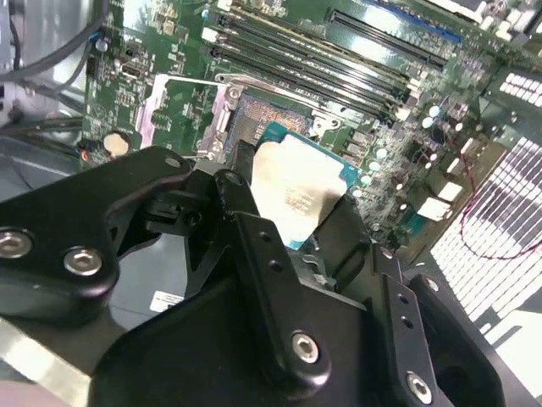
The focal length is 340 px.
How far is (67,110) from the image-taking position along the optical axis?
0.28 m

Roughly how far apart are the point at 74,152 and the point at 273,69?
0.19 m

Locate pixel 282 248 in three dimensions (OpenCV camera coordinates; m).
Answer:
(0.003, 0.012, 0.085)

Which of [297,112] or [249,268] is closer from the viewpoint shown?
[249,268]

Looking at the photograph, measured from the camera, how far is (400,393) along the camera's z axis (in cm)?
6.4

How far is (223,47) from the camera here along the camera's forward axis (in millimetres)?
238

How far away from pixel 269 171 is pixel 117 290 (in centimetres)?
14.0

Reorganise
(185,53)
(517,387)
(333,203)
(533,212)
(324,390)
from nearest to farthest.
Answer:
(324,390), (517,387), (333,203), (533,212), (185,53)

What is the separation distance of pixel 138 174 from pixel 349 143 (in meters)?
0.21

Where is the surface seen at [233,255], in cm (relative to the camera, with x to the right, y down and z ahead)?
(-0.9, 1.4, 8.5)

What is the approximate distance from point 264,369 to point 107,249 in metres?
0.04

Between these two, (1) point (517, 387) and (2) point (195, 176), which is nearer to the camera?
(1) point (517, 387)

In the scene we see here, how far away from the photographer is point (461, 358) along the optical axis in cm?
9.2

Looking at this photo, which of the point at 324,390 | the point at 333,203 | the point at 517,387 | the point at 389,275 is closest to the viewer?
the point at 324,390

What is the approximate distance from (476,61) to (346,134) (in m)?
0.11

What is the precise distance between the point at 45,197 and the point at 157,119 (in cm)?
21.6

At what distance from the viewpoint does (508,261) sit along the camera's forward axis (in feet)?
0.70

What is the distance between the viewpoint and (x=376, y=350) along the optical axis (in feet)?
0.25

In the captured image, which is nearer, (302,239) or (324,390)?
(324,390)

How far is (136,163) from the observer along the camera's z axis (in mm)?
94

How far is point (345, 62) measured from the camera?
24.4 cm

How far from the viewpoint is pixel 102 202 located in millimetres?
75

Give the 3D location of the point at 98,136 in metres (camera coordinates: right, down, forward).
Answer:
(-0.142, -0.055, 0.277)
